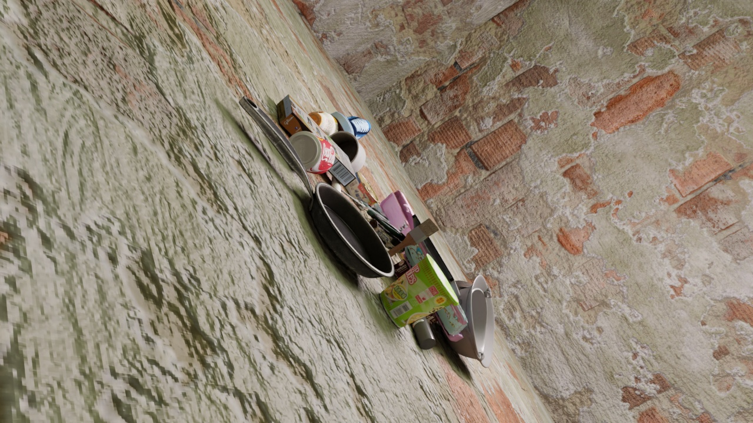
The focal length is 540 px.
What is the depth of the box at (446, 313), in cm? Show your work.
Endpoints: (418, 243), (460, 339)
Actual size: about 21.6 cm
Size in the image = sqrt((460 - 418)^2 + (339 - 243)^2) = 105 px
Depth = focal length * actual size / size in the image = 540 * 21.6 / 105 = 111.1 cm
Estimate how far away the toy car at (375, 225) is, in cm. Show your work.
Endpoints: (368, 222), (402, 250)
Actual size: about 9.8 cm
Size in the image = sqrt((402 - 368)^2 + (250 - 222)^2) = 44 px
Depth = focal length * actual size / size in the image = 540 * 9.8 / 44 = 120.3 cm
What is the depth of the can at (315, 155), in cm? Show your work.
Endpoints: (301, 131), (324, 173)
Actual size: about 8.2 cm
Size in the image = sqrt((324 - 301)^2 + (173 - 131)^2) = 48 px
Depth = focal length * actual size / size in the image = 540 * 8.2 / 48 = 92.2 cm
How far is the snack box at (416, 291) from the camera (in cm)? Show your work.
Endpoints: (425, 258), (407, 324)
Actual size: about 14.4 cm
Size in the image = sqrt((425 - 407)^2 + (324 - 258)^2) = 68 px
Depth = focal length * actual size / size in the image = 540 * 14.4 / 68 = 114.4 cm
